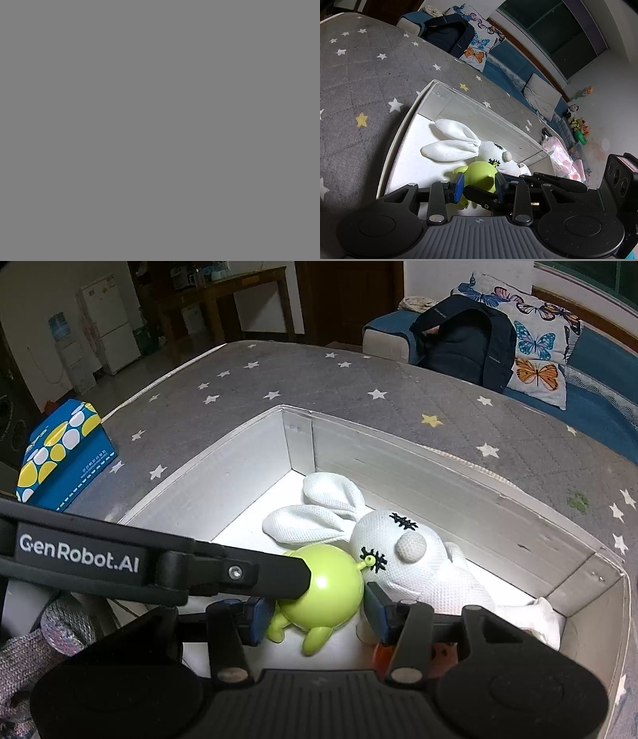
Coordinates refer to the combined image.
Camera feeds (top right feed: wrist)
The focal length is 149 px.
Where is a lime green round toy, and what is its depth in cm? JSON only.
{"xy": [479, 175], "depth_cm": 16.5}
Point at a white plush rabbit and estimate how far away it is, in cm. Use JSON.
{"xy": [463, 147], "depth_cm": 20.0}
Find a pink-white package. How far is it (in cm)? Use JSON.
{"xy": [562, 159], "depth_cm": 42.1}
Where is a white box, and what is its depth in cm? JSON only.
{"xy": [403, 123], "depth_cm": 11.7}
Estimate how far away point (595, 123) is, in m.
1.818
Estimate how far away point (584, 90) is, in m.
2.044
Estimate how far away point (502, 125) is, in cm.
24.3
